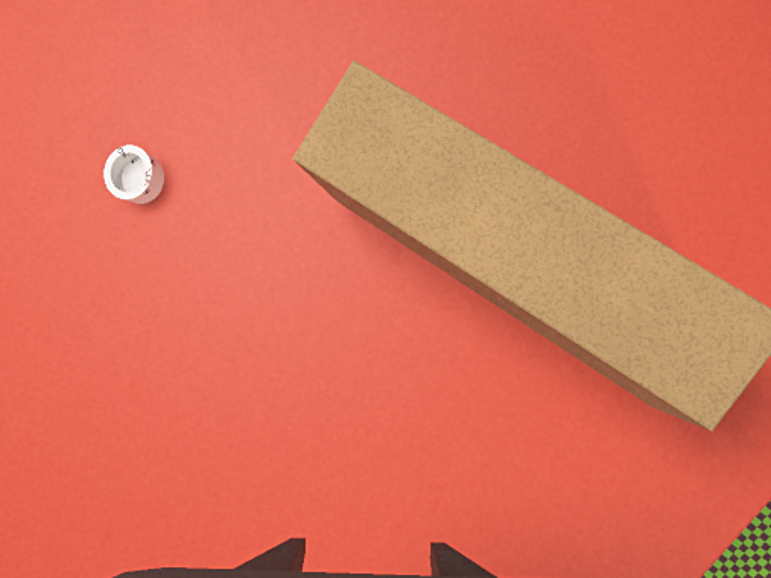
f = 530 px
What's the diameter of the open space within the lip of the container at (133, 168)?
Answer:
2.3 cm
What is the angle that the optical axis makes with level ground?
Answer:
78 deg
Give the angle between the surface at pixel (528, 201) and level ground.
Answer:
0 deg
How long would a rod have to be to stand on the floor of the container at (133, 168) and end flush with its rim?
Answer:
1.0 cm
